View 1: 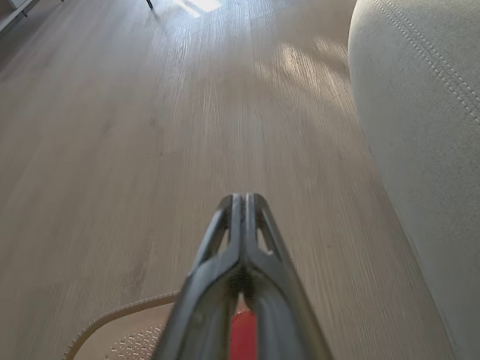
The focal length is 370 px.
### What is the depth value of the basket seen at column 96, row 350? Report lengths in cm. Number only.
44.9

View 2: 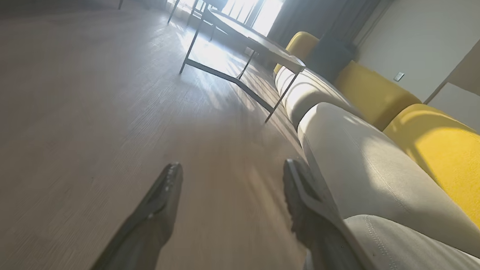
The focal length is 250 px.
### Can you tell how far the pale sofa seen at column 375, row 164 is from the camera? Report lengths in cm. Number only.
107.0

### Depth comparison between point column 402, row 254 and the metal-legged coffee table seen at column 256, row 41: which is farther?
metal-legged coffee table seen at column 256, row 41

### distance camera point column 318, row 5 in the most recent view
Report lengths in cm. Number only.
372.5

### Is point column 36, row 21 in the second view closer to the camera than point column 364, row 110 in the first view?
no

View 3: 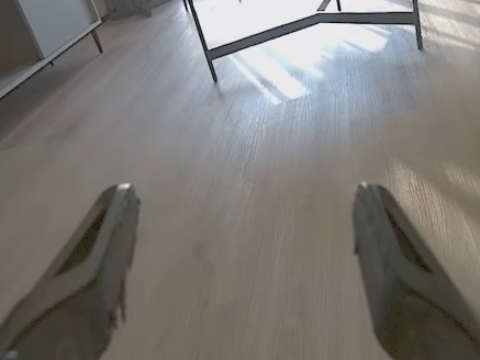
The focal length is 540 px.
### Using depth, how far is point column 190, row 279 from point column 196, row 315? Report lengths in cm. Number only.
9.9

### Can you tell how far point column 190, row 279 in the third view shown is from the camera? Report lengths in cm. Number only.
102.7

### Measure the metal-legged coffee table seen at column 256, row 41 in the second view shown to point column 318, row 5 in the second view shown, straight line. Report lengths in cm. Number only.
274.7

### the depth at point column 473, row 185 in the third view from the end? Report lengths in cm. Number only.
26.3

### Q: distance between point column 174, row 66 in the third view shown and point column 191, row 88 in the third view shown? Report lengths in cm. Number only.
37.1

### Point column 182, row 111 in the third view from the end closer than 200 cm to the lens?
yes

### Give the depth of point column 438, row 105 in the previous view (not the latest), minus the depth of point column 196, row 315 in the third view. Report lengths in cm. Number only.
107.4

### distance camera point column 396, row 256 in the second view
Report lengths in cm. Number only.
54.8

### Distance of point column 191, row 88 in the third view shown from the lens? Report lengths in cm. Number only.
194.5

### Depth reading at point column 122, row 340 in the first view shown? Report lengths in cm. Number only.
45.2

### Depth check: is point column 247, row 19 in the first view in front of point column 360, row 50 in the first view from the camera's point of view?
no

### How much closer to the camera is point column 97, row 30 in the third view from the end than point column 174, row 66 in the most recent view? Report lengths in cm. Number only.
46.4

